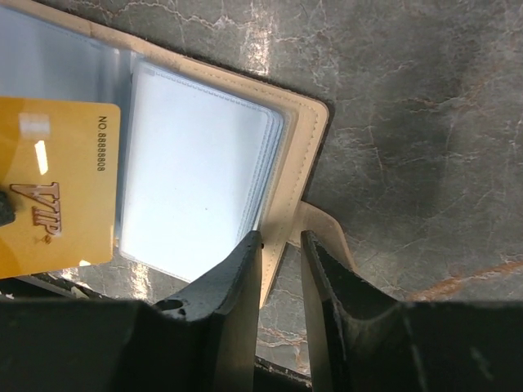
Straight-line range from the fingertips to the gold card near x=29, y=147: 0.10 m.
